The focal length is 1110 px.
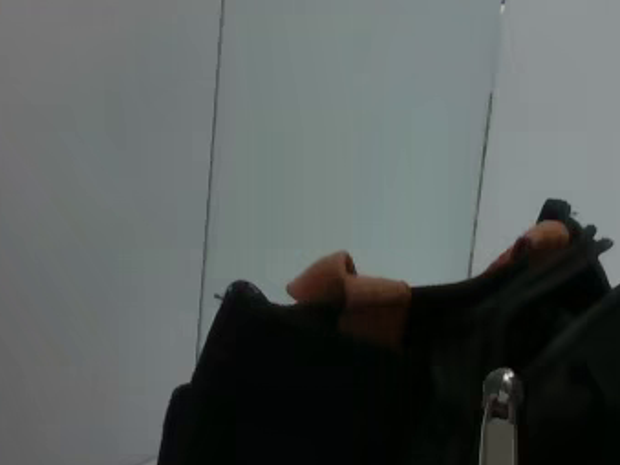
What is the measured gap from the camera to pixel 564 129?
0.95 metres

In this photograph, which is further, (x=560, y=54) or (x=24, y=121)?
(x=560, y=54)

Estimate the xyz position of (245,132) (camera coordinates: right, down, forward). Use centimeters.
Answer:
(-3.9, -6.2, 68.4)

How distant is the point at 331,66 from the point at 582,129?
281 millimetres

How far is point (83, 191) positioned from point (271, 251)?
192 millimetres

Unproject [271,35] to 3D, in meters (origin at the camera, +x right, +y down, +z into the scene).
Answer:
(-0.024, -0.122, 0.689)

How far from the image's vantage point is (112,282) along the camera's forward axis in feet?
1.97

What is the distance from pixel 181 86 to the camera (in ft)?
2.04

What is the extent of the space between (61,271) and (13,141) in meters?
0.08

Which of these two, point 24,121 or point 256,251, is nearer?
point 24,121

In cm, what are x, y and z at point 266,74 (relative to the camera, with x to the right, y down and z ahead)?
(-2.7, -9.9, 69.2)

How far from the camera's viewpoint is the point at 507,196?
977mm

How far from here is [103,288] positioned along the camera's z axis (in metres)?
0.59

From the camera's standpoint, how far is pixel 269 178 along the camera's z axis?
71.6 centimetres

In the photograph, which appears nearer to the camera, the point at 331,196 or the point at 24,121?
the point at 24,121

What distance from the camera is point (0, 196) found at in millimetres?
517

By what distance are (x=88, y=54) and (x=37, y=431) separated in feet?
0.64

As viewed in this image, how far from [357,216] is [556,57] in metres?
0.25

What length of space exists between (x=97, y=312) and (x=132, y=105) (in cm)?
11.3

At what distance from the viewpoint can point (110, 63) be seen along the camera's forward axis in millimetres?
567

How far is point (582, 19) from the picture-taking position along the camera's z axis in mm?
930
